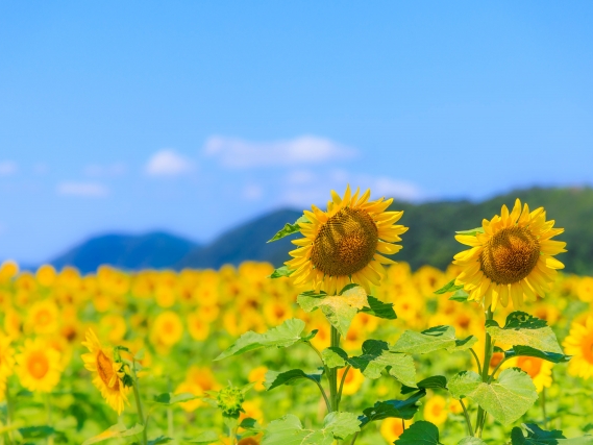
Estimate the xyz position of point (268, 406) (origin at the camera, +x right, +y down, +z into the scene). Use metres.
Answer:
(-0.25, 1.67, 6.48)

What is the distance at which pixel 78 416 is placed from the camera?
6047 millimetres

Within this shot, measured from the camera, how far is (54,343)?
526 centimetres

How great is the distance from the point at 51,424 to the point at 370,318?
139 inches

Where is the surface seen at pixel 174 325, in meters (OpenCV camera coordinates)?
(-1.32, 1.12, 7.78)

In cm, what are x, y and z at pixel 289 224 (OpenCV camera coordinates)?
(-3, 1, 278)

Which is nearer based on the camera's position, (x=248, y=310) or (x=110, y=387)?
(x=110, y=387)

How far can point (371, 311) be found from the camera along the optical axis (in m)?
2.83

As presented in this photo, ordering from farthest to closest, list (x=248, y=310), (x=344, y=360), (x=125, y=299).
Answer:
(x=125, y=299), (x=248, y=310), (x=344, y=360)

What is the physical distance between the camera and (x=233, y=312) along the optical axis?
28.3 feet

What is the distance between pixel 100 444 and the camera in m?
4.67

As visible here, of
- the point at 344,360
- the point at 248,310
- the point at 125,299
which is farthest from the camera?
the point at 125,299

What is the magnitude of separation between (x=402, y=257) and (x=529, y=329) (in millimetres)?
20754

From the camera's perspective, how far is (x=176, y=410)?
594 cm

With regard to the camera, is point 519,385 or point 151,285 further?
point 151,285

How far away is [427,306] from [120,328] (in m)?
4.43

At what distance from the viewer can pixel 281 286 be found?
375 inches

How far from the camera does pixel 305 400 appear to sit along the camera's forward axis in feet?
20.1

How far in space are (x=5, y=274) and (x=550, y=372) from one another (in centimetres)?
955

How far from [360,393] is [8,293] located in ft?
20.6

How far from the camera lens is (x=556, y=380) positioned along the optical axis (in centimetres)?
568

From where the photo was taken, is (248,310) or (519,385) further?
(248,310)

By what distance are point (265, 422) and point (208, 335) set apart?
8.00ft
